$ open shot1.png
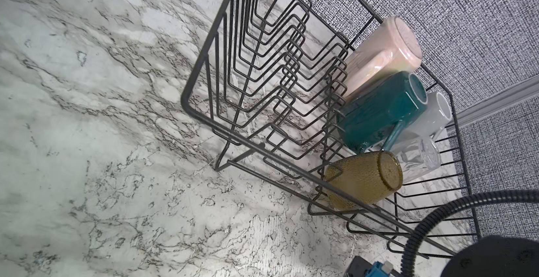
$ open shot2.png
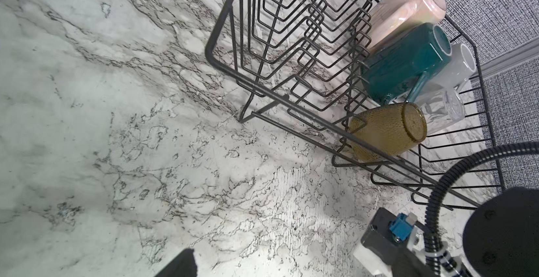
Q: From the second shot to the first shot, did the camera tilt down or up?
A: up
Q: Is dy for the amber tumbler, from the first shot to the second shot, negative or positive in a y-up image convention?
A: positive
